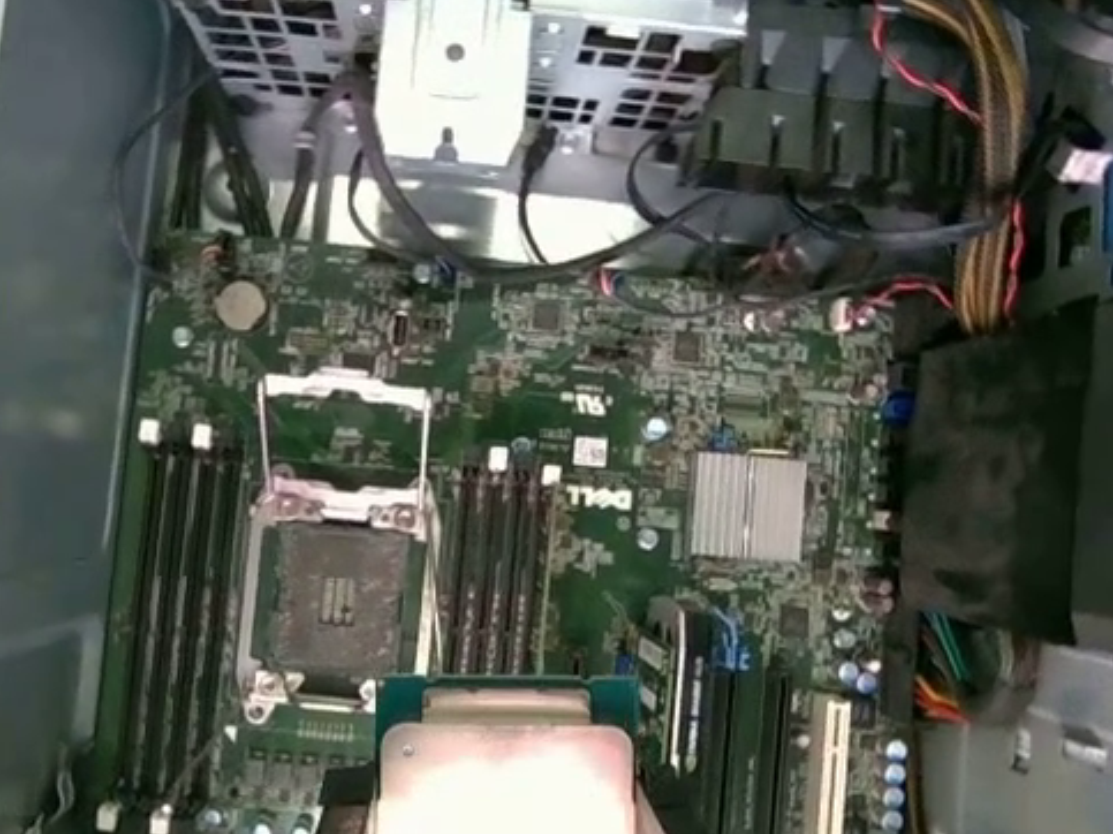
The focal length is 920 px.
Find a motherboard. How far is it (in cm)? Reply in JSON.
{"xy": [399, 473], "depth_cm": 36.8}
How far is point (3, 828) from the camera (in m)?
0.297
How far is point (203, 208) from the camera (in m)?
0.391
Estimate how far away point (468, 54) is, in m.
0.295
